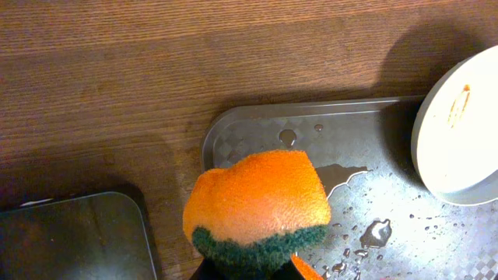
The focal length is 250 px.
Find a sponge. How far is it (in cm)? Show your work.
Position in the image: (257, 213)
Edges: (190, 241), (323, 192)
Span in pixels = √((323 − 190)² + (241 − 192)²) = 142 px
Real span ≈ 4.2 cm
Depth = focal length × real span ÷ span in pixels = 250 × 4.2 ÷ 142 = 7.4 cm
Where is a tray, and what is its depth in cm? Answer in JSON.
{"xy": [441, 247], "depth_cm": 33.9}
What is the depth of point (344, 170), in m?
0.299
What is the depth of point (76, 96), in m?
0.246
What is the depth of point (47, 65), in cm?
23.9
